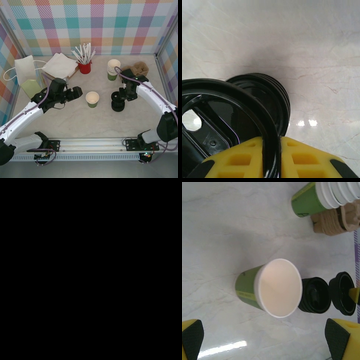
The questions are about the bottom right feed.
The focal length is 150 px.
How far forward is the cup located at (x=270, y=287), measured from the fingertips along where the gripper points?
19.4 cm
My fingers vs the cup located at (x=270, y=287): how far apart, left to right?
right by 1.6 cm
